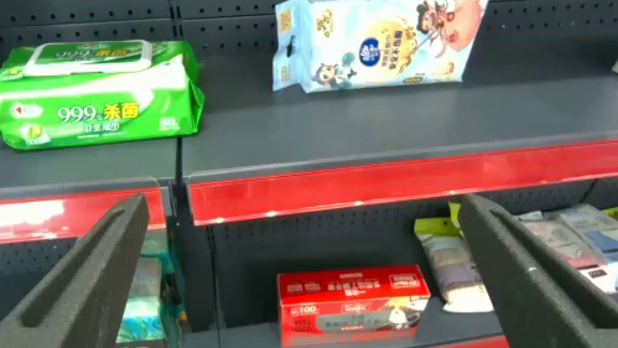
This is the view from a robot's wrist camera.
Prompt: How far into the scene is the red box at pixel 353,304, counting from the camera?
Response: 63.5 cm

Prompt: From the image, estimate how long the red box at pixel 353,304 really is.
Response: 23.6 cm

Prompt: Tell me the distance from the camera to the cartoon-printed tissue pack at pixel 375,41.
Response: 46.3 cm

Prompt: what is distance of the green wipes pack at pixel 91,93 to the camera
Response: 38.7 cm

